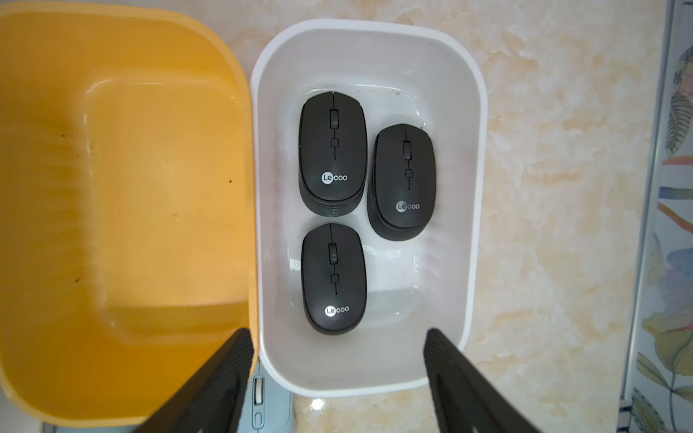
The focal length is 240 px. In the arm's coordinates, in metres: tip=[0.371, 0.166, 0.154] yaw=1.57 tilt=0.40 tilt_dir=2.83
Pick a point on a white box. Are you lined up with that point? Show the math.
White box: at (477, 188)
Where the gripper would land: (324, 260)
Error right in the image: about 0.111 m
Error up in the image: about 0.059 m
Image right, in the arm's axes = (cos(yaw), sin(yaw)) = (cos(1.57), sin(1.57)) = (0.001, 1.000)
Image up, in the arm's axes = (-sin(yaw), cos(yaw)) = (-1.000, 0.001)
Move = error right * image right + error up * image up = 0.111 * (0.001, 1.000) + 0.059 * (-1.000, 0.001) = (-0.059, 0.111) m
Target = tip + move = (0.371, 0.166) + (-0.059, 0.111) = (0.312, 0.277) m
Length of the move = sqrt((-0.059)^2 + 0.111^2) = 0.126 m
Lined up (within 0.02 m)? 0.126 >= 0.02, so no
